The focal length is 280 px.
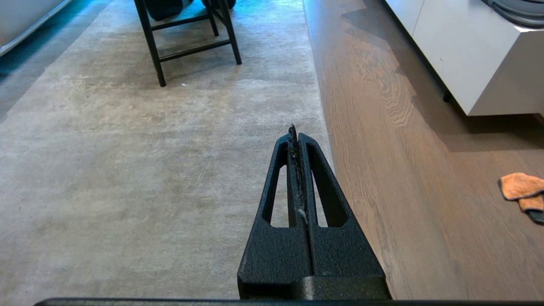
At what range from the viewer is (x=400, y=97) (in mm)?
1204

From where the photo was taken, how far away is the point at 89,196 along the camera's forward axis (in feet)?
3.069

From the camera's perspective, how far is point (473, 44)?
0.909 metres

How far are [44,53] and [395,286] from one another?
2.102 metres

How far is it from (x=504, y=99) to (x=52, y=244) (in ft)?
4.935

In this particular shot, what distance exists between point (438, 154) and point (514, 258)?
1.253 feet

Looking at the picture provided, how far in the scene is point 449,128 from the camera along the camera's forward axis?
1.069 meters

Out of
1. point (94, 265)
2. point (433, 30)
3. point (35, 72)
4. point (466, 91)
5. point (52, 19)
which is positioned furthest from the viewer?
point (52, 19)

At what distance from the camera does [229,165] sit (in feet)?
3.259

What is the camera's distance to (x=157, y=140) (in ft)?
3.588

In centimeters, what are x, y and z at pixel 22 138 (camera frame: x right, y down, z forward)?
(-103.7, -7.6, 113.7)

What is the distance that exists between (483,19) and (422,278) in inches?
31.90

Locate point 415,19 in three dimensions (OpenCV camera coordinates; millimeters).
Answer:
(683, -653, 1302)

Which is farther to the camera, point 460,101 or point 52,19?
point 52,19

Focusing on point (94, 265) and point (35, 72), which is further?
point (35, 72)

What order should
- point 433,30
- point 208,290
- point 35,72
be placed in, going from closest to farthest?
point 208,290 → point 433,30 → point 35,72

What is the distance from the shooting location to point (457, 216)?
827 millimetres

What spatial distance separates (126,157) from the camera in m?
1.044

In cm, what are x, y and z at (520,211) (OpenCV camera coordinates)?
(75.4, 16.5, 82.8)

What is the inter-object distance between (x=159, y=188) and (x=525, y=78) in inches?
47.96

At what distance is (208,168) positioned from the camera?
993 millimetres

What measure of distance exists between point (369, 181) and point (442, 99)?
593 millimetres
